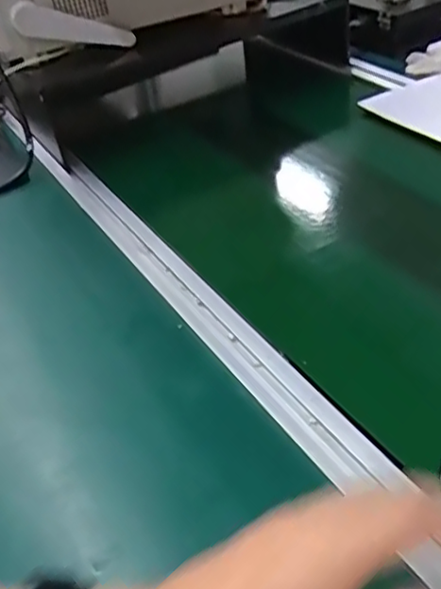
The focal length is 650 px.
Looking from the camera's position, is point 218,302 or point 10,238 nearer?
point 218,302

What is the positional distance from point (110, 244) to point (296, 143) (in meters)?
0.51

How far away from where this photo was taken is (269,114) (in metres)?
1.05

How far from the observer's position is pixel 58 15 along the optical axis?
0.83 meters

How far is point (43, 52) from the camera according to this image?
2.826 feet

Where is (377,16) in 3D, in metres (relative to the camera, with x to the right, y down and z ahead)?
(0.235, -0.413, 0.999)

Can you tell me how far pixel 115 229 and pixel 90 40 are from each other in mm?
317

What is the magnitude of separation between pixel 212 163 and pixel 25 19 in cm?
47.1

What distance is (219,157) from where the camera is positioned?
1.24 metres

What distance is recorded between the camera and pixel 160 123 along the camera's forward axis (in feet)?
3.83

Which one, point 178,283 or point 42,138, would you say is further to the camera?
point 42,138

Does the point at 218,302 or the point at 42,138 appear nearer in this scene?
the point at 218,302

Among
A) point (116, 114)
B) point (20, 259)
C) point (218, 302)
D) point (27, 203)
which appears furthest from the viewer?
point (116, 114)

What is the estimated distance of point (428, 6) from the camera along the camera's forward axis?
1.04m

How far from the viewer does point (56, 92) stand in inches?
32.87

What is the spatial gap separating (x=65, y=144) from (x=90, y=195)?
0.413 ft

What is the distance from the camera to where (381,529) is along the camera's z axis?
242mm

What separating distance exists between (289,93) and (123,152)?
0.889 feet

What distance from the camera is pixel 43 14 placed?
2.698 ft

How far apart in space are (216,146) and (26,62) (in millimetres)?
455

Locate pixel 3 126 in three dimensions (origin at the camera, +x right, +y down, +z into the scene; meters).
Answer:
(-0.308, -0.236, 0.952)

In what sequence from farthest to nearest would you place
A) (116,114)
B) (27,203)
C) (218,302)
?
(116,114), (27,203), (218,302)

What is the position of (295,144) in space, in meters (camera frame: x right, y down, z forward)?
(0.123, -0.243, 1.083)
